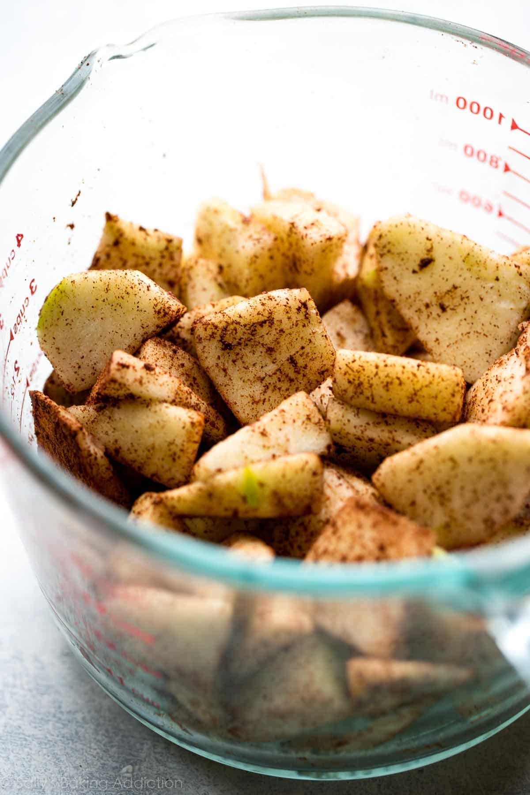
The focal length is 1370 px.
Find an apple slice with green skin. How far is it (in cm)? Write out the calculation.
Location: (248, 491)
Opposite edges: (134, 507), (321, 480)
Size in the image = sqrt((321 - 134)^2 + (507 - 480)^2) = 189 px
True size: about 4.3 cm
Distance = focal length * true size / size in the image = 1370 * 4.3 / 189 = 31.2 cm
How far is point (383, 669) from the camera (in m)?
0.29
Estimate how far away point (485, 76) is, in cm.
39.3
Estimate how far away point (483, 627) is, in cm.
28.2
